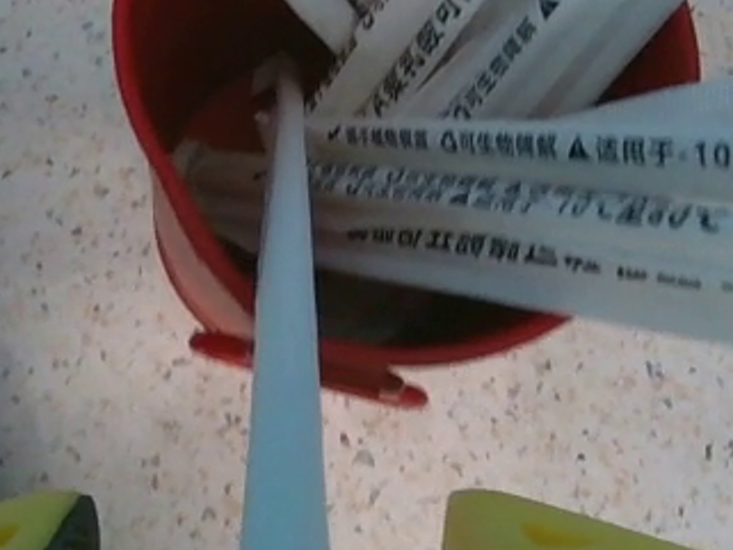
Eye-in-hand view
Which is closer: the point at (172, 46), the point at (599, 163)?
point at (599, 163)
what depth is the point at (409, 21) at
Report lengths in centimetres. Just the number.
17.0
Estimate how far from the lens the point at (428, 142) is. Report lengths in centimetres. Just the number.
15.9
Camera distance of the point at (129, 530), in centimetres? Just the number.
23.0
What's the depth of the point at (686, 466) in this frame, in centimetres? Just the number.
25.9
